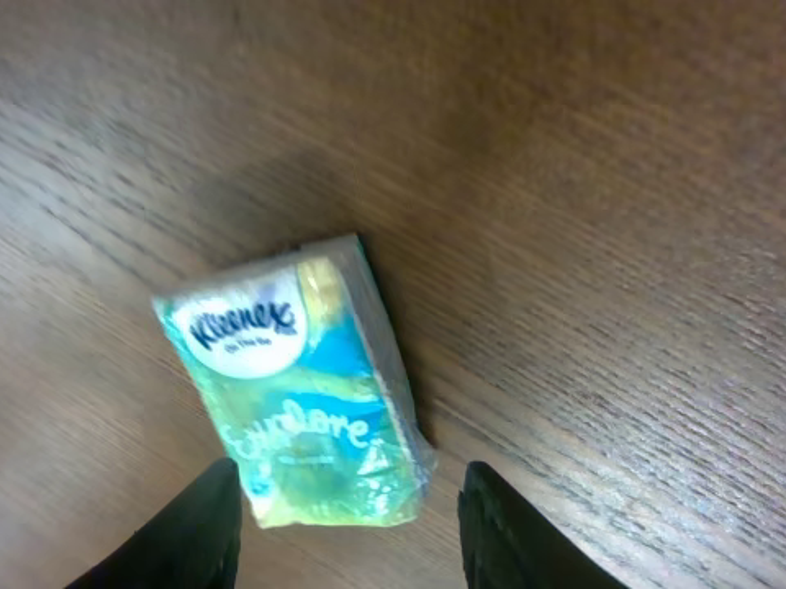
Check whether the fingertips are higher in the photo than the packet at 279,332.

Nope.

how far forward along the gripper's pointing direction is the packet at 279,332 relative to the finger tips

3.7 centimeters.

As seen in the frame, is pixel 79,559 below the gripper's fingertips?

Yep.

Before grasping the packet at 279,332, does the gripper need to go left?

Yep.

